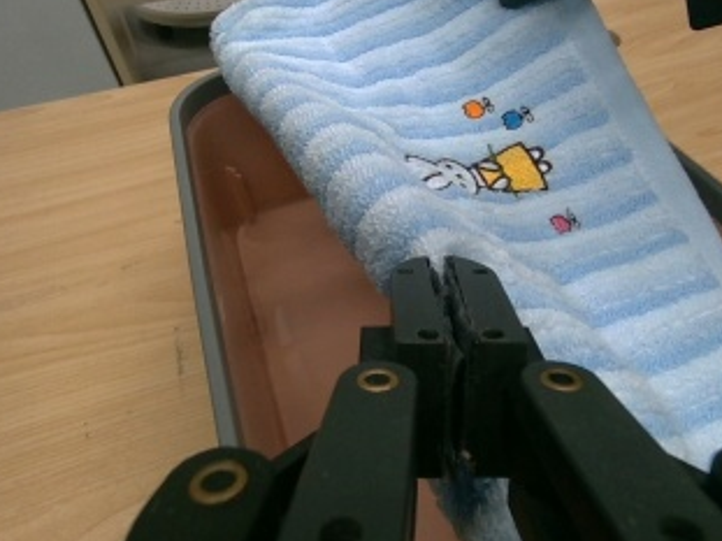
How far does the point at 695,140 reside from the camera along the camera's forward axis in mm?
348

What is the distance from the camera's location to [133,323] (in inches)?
10.50

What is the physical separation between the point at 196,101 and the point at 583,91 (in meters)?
0.176

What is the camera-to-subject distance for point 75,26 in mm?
1170

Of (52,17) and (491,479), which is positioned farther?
(52,17)

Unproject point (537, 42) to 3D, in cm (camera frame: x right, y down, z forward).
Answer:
(7.1, -9.1, 19.8)

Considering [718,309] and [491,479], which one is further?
[718,309]

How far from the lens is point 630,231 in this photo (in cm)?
16.9

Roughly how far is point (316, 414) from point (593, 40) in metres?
0.190

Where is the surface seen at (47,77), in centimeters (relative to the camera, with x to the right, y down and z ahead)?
(-73.7, -45.4, 121.8)

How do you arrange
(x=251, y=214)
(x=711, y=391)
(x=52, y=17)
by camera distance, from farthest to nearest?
1. (x=52, y=17)
2. (x=251, y=214)
3. (x=711, y=391)

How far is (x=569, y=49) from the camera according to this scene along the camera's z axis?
19.3 centimetres

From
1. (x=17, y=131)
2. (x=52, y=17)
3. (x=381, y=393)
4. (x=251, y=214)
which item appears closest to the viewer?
(x=381, y=393)

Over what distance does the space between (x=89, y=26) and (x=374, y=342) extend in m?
1.382

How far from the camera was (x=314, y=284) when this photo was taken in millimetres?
273

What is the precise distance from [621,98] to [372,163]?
0.336ft

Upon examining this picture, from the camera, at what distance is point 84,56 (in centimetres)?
122.3

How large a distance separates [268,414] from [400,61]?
157 millimetres

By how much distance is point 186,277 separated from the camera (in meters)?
0.285

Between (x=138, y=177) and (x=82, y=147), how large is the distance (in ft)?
0.209

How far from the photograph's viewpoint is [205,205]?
0.708 ft

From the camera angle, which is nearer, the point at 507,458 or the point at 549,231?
the point at 507,458

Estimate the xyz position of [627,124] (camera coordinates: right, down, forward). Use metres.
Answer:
(0.098, -0.054, 0.179)
